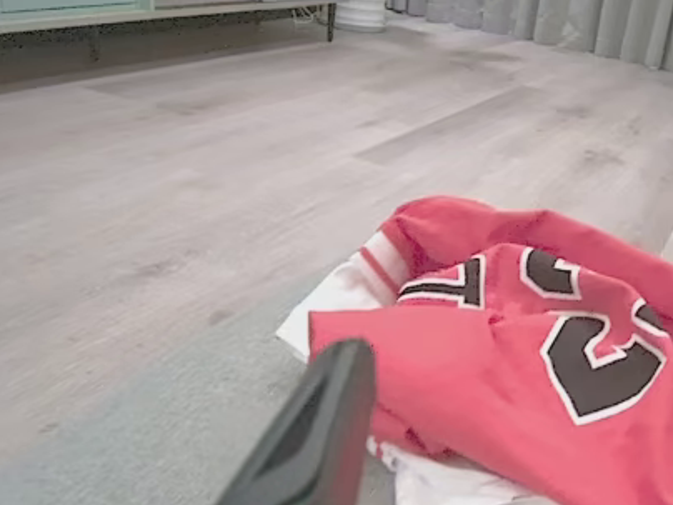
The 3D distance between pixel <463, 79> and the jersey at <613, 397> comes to 2.62 m.
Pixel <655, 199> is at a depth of 1.76 m.
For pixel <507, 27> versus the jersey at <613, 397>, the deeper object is pixel <507, 27>.
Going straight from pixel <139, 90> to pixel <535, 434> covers 2.10 m.
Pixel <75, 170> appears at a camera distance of 1.66 m.
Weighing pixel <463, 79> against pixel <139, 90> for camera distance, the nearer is pixel <139, 90>.
